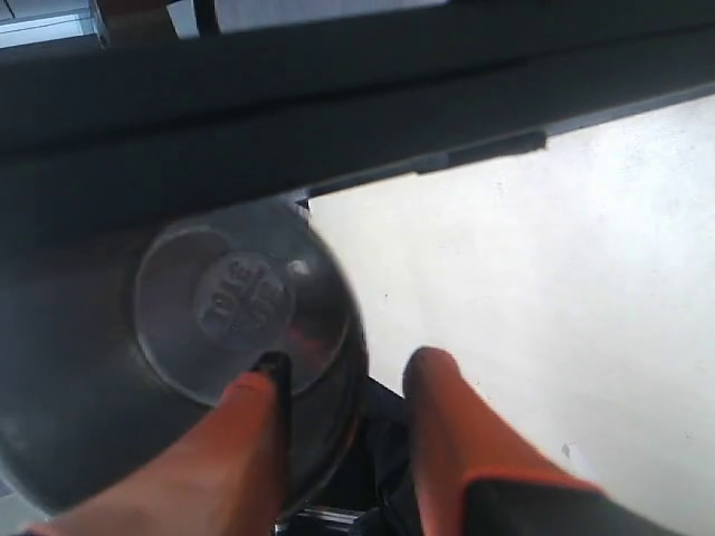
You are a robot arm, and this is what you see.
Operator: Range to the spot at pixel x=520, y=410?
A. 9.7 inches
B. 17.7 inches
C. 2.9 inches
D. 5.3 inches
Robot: B
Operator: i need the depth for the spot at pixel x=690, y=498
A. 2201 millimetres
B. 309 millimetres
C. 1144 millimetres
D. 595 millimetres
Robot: B
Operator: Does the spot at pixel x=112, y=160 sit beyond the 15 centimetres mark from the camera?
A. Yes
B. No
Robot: B
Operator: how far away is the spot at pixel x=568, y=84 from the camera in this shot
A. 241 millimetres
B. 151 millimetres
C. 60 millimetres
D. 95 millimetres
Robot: D
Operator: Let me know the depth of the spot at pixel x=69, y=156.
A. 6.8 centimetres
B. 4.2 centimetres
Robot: A
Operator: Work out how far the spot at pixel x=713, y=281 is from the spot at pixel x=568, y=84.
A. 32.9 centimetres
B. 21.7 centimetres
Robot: B
